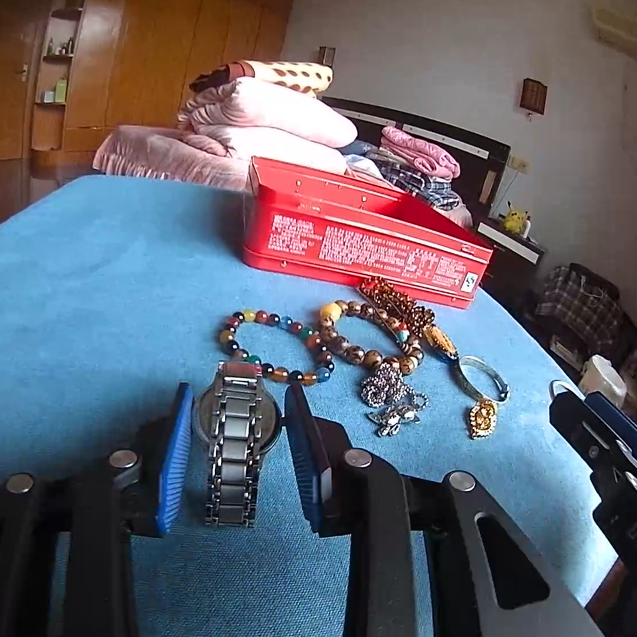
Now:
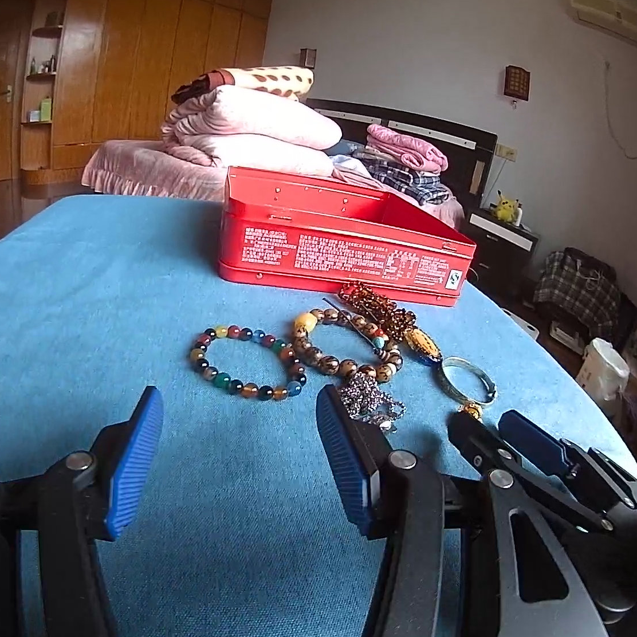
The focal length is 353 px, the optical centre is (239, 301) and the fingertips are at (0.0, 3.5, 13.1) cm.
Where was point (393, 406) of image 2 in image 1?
[416, 398]
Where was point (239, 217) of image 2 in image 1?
[268, 204]
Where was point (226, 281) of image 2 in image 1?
[250, 267]
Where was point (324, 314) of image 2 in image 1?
[348, 305]
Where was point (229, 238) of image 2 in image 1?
[257, 224]
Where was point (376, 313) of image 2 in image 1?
[397, 308]
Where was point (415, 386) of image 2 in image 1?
[434, 381]
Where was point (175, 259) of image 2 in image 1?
[197, 243]
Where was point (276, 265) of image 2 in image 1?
[301, 255]
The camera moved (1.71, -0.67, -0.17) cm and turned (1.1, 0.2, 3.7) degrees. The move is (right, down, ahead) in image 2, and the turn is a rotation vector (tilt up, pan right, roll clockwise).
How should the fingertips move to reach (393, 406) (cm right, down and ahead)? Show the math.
In image 1: (416, 398)
Lens distortion: too large to triangulate
Depth by eye ≈ 17.7 cm
Right of the camera ≈ 8.6 cm
Down from the camera ≈ 5.9 cm
From the fingertips = (right, down, depth) - fingertips = (8.6, 5.9, 17.7) - (0.0, 3.5, 13.1) = (8.6, 2.4, 4.6) cm
Between the fingers? no
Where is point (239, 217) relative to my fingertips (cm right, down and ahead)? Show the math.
In image 1: (268, 204)
Lens distortion: small
With the camera's turn undone = (268, 204) rotated by (-1.1, -0.2, -3.7) degrees = (261, 210)
Parallax in x = 261 - 239 = 22 px
Pixels from centre = 261 - 239 = 22 px
Depth = (focal length * move right - pixels from centre * move ahead) / parallax = (353 * 1.71 - 22 * (-0.17)) / 22 = (603.63 - (-3.74)) / 22 = 607.37 / 22 = 27.6 cm
Right of the camera = (x - centre x) * depth / focal length = (239 - 239) * 27.6 / 353 = 0.0 cm
Down from the camera = (y - centre y) * depth / focal length = (217 - 301) * 27.6 / 353 = -6.6 cm
From the fingertips = (right, down, depth) - fingertips = (0.0, -6.6, 27.6) - (0.0, 3.5, 13.1) = (0.0, -10.1, 14.5) cm
Between the fingers? no
